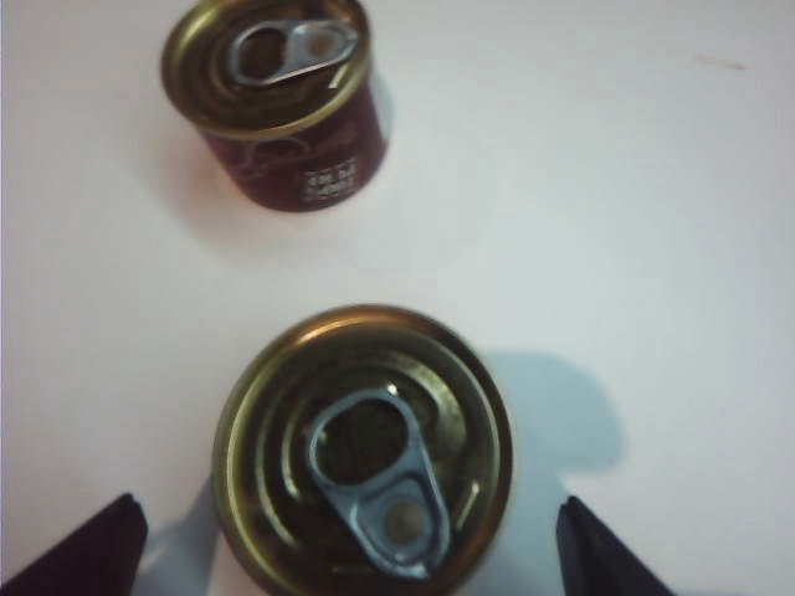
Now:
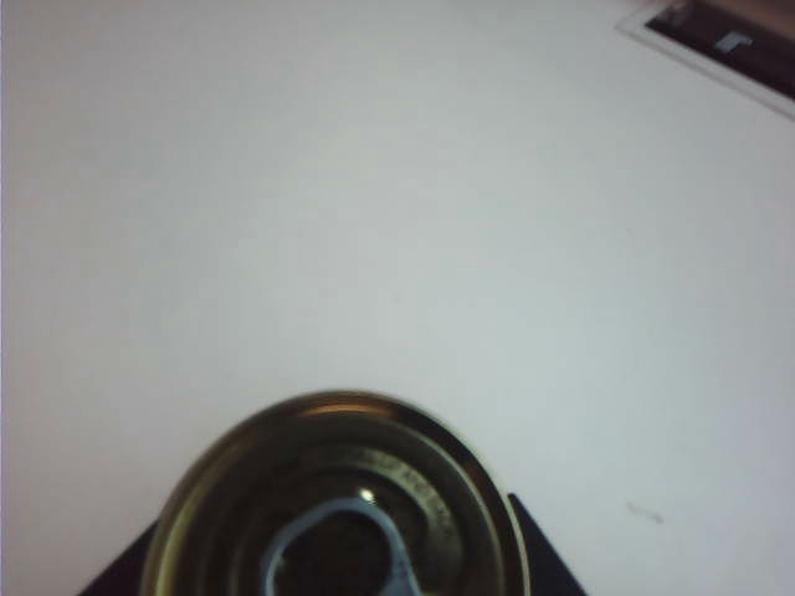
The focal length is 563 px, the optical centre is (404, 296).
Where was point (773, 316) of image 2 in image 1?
out of view
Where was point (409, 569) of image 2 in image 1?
moved
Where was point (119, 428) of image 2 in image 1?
[85, 63]
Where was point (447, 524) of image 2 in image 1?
moved
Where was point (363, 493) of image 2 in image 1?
moved
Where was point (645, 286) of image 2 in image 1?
out of view
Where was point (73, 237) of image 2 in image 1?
out of view
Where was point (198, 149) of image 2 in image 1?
out of view
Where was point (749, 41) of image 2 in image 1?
out of view
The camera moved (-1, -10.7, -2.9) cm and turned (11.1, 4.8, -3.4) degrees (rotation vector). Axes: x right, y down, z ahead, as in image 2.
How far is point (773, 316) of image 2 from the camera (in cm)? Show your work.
Match in image 1: out of view, so can't triangulate
Estimated depth ≈ 26.0 cm
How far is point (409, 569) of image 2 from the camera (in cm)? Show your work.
Match in image 1: it moved, so can't triangulate
Estimated depth ≈ 8.0 cm
